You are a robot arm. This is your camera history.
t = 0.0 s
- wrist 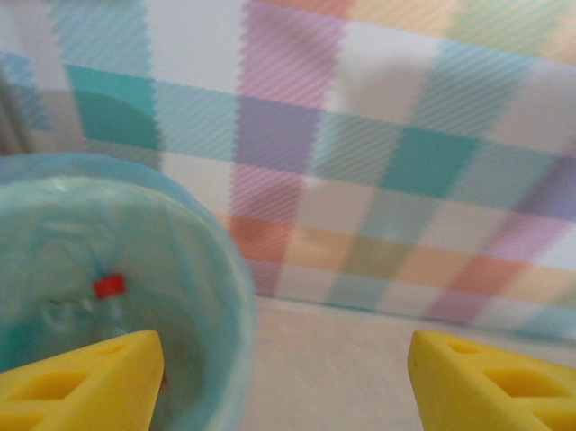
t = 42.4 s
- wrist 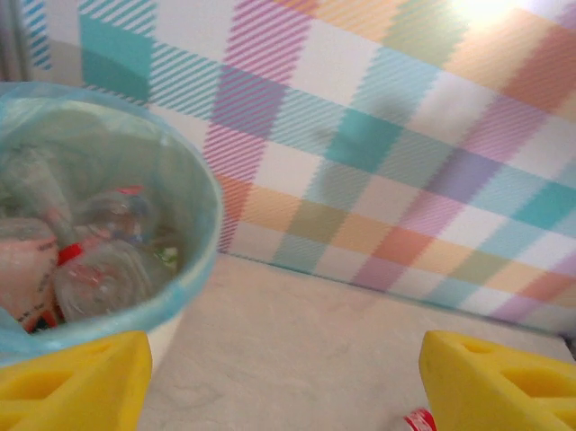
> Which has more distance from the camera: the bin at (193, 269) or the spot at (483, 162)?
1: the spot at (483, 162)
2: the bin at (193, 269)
1
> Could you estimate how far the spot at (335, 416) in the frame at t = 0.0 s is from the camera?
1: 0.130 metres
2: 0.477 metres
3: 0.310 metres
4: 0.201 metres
2
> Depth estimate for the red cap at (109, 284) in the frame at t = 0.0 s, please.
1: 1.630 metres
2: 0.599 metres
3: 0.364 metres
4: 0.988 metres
3
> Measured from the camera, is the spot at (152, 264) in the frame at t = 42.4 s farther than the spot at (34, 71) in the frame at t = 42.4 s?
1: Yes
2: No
2
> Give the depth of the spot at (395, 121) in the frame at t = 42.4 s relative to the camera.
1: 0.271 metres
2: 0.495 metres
2
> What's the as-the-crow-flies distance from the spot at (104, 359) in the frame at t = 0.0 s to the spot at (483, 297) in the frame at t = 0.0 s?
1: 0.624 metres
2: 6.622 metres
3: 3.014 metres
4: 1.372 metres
1
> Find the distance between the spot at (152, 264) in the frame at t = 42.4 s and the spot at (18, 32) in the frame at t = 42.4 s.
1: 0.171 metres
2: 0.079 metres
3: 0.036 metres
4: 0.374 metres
4
